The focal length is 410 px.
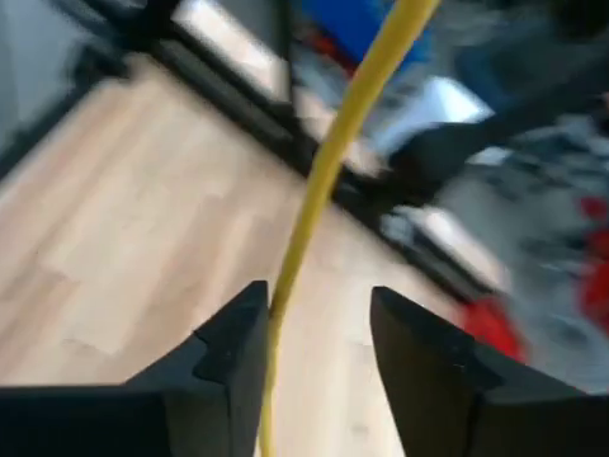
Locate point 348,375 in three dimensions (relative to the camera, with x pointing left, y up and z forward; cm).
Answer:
(-4.8, -16.3, 46.0)

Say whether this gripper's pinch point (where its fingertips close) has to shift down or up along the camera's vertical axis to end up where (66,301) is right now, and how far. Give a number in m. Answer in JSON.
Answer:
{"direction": "down", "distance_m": 0.036}

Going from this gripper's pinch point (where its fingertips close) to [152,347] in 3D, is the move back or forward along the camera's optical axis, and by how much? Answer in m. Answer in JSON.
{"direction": "forward", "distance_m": 0.218}

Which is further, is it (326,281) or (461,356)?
(326,281)

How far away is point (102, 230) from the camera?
13.42 inches

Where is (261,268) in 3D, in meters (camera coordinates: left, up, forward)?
(0.046, -0.043, 0.442)

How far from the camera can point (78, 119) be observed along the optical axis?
0.369 metres

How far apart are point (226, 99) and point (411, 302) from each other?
45.3 cm

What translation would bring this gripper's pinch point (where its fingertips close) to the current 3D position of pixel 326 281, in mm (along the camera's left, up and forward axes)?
(-22, -45, 392)

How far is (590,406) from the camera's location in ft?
0.140

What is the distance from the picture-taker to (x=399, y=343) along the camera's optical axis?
0.282 ft

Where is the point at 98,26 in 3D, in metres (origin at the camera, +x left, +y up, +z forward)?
(0.222, 0.218, 0.430)

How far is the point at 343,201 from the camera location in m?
0.578

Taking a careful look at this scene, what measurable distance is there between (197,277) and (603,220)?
11.428 feet

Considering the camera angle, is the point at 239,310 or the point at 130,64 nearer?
the point at 239,310

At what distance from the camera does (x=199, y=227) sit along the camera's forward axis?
0.409 metres

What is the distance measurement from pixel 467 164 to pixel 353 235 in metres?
0.171

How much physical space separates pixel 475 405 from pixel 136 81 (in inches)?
18.28

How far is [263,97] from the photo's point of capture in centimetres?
54.2

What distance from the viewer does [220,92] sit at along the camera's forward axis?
0.493 metres

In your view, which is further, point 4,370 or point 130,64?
point 130,64

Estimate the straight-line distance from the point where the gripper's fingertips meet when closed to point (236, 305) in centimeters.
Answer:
2.9

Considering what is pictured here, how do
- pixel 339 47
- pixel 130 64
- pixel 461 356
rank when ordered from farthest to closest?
pixel 339 47
pixel 130 64
pixel 461 356

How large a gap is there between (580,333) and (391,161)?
11.850ft

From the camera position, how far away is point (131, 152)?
0.393 meters

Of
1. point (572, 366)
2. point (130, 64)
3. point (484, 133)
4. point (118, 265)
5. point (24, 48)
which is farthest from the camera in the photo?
point (572, 366)

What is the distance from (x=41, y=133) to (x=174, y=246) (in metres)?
0.148
